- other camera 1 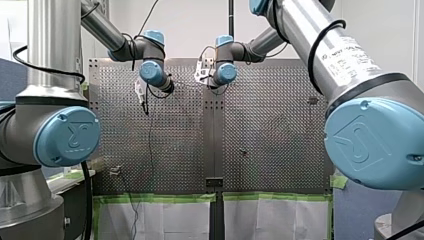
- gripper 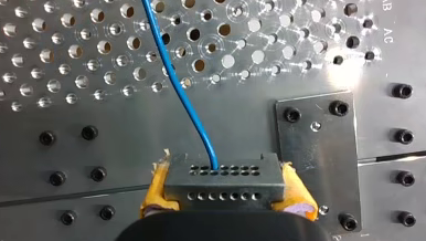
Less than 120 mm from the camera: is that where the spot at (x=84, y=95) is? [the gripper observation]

Nope

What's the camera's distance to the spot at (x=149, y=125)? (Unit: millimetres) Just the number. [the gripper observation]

232

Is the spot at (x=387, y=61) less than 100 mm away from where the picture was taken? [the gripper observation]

Nope

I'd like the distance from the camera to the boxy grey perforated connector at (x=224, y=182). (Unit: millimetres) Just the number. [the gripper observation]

109

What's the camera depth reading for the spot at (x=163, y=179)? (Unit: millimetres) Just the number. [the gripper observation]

119

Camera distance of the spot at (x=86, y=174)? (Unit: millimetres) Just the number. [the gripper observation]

241

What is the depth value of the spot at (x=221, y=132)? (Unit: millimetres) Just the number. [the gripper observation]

230

